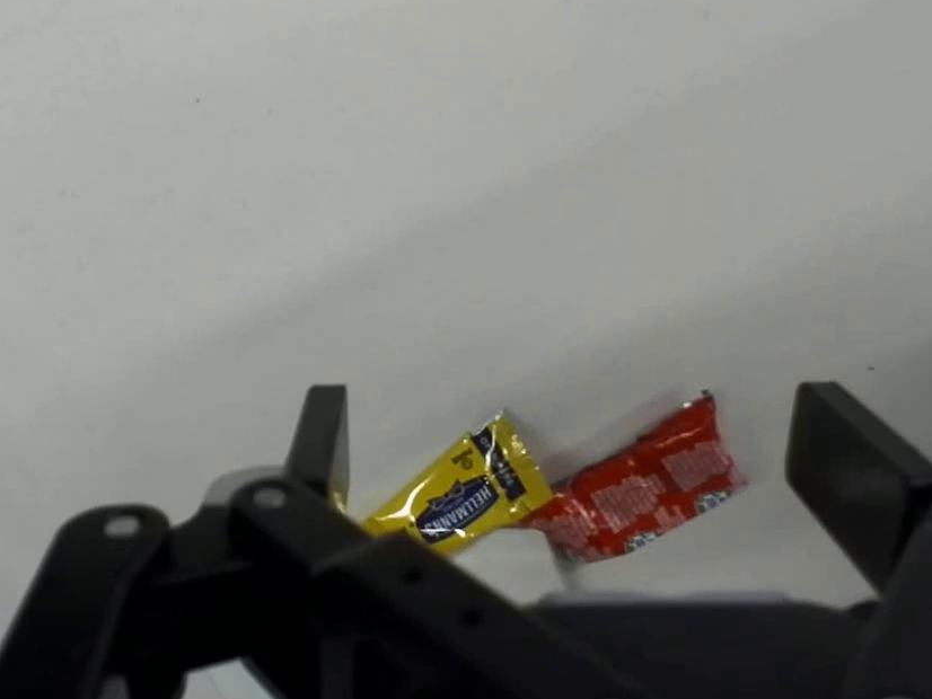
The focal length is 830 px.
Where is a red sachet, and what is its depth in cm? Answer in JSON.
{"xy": [642, 490], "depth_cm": 23.9}
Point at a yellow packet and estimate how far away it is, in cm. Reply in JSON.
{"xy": [476, 490], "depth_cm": 24.1}
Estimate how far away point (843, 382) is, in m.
0.239
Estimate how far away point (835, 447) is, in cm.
14.3
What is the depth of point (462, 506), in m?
0.241
